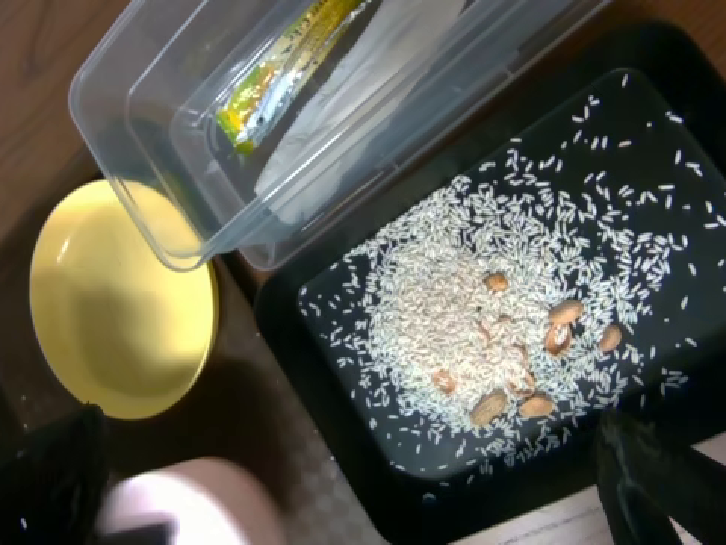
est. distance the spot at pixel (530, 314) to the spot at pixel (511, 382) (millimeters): 42
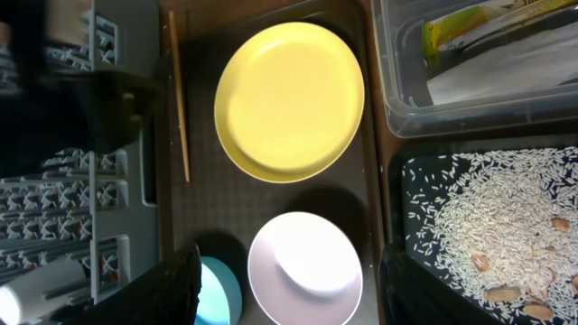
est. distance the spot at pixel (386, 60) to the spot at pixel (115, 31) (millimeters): 348
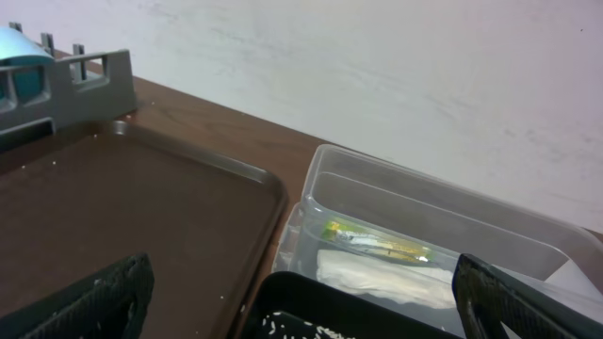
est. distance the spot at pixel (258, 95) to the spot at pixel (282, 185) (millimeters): 258
